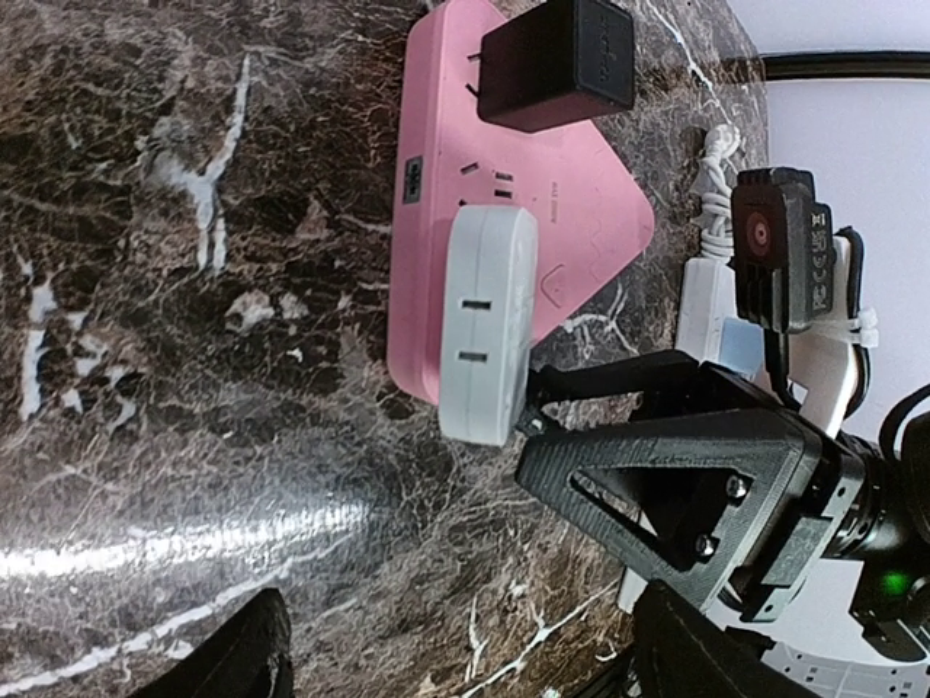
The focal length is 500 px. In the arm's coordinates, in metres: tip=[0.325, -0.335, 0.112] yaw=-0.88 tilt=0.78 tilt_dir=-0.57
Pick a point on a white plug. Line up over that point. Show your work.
White plug: pixel (496, 239)
Spot straight below the gripper: (271, 469)
Error right in the picture ≈ 0.041 m
Error up in the picture ≈ 0.074 m
Picture right, in the arm's axes = (cos(yaw), sin(yaw)) = (cos(-0.88), sin(-0.88)) = (0.637, -0.771)
Picture up, in the arm's axes = (-sin(yaw), cos(yaw)) = (0.771, 0.637)
Move = error right · picture right + error up · picture up = 0.041 · (0.637, -0.771) + 0.074 · (0.771, 0.637) = (0.083, 0.016) m
Target = tip + move = (0.325, -0.335) + (0.083, 0.016) = (0.408, -0.319) m
Distance to move = √(0.083² + 0.016²) = 0.085 m
Lined up already (within 0.02 m)? 0.085 ≥ 0.02, so no
